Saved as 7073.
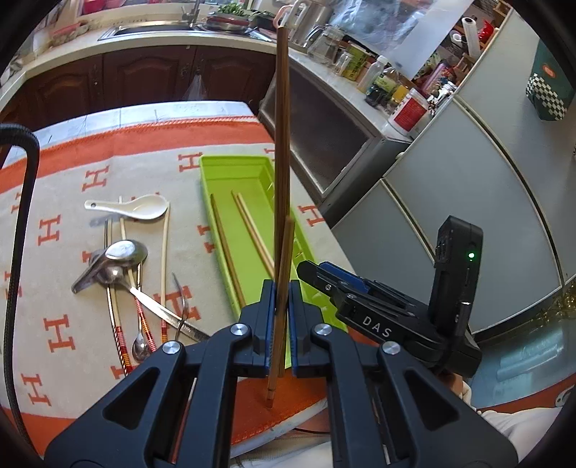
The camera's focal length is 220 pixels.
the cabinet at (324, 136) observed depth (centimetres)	72.1
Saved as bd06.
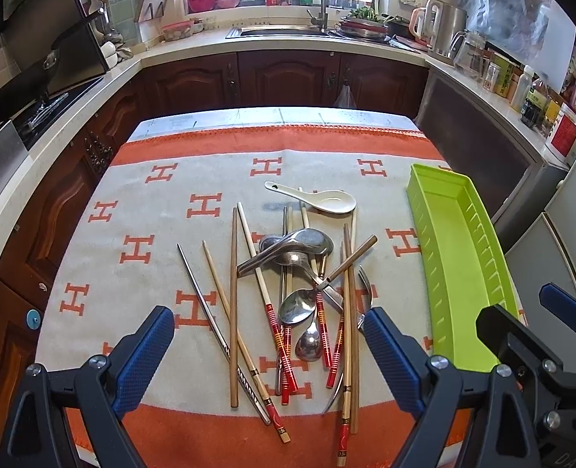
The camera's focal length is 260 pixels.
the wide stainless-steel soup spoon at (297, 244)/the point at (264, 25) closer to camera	wide stainless-steel soup spoon at (297, 244)
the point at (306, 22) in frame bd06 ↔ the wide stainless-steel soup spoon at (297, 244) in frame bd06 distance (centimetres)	132.6
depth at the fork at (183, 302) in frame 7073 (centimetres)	23.0
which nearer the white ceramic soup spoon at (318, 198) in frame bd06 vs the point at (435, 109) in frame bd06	white ceramic soup spoon at (318, 198) in frame bd06
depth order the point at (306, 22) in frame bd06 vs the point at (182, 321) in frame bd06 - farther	point at (306, 22) in frame bd06
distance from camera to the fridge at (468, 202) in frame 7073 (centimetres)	39.5
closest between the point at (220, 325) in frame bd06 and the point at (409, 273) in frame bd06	point at (220, 325) in frame bd06
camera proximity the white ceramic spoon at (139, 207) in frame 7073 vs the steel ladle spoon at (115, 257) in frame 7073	steel ladle spoon
